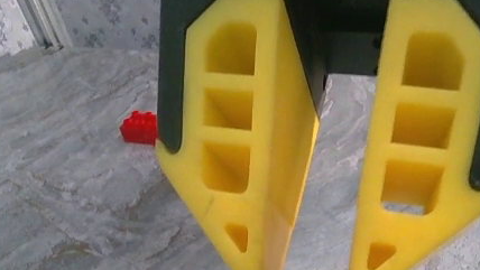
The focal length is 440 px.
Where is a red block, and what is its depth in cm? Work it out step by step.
Pixel: (139, 128)
Opposite edges: (137, 144), (141, 111)
Span in pixels = √((141 − 137)² + (144 − 111)²) = 33 px
Physical span ≈ 3.5 cm
Distance = focal length × physical span / span in pixels = 440 × 3.5 / 33 = 46.7 cm
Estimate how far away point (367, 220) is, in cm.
8.5
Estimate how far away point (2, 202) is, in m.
0.418
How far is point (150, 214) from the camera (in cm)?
39.1
